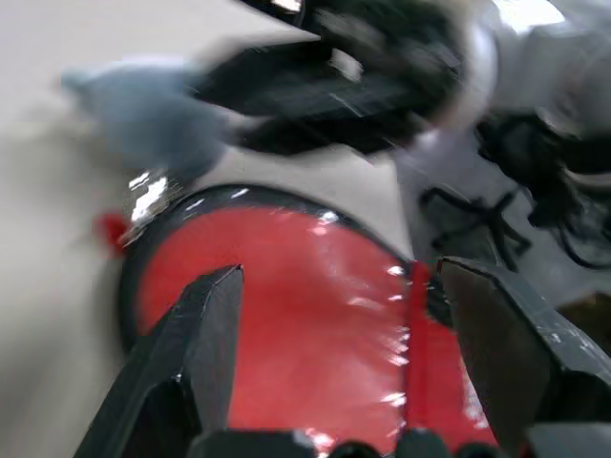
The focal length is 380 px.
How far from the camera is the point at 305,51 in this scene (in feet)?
0.528

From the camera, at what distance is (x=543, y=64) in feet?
0.625

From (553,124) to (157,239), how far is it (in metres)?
0.242

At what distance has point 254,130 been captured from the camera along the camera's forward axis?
0.138m

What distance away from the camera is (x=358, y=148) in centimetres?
15.5

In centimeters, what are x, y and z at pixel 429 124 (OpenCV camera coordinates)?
(5.3, -4.9, 16.1)

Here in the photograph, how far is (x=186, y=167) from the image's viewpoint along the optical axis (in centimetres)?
23.5

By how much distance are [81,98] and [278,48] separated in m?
0.151

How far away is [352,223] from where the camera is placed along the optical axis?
288 mm

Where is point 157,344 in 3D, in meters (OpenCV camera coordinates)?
(-0.026, 0.019, 0.065)

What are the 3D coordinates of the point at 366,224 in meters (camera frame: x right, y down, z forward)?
(0.046, -0.009, 0.293)

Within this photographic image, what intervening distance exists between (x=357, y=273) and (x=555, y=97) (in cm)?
15.6

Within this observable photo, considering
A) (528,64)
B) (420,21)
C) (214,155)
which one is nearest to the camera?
(420,21)

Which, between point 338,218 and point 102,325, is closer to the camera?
point 102,325

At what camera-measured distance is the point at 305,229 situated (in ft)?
0.860

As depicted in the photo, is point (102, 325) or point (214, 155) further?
point (214, 155)

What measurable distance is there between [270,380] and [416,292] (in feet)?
0.413

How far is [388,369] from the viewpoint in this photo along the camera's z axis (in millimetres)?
216

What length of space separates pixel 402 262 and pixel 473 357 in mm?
194

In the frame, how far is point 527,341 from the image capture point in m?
0.066

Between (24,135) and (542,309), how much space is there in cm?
27.8

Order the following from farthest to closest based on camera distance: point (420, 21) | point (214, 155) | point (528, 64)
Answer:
point (214, 155)
point (528, 64)
point (420, 21)
